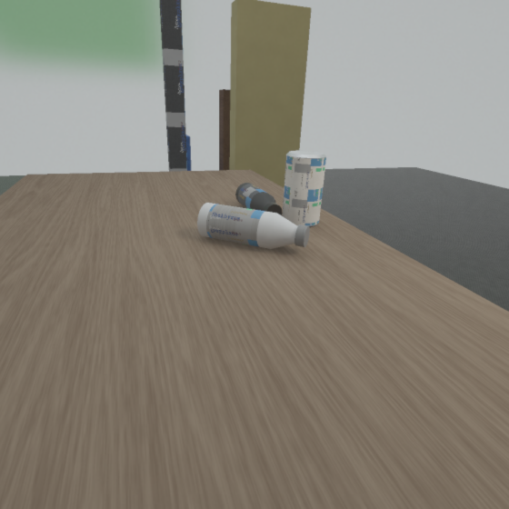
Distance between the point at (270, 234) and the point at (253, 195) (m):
0.181m
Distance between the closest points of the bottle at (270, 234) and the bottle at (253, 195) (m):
0.063m
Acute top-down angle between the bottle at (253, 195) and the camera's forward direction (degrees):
22°
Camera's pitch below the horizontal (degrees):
23°
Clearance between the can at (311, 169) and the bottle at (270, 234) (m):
0.079m
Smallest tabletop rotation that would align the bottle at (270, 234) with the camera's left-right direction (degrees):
23°
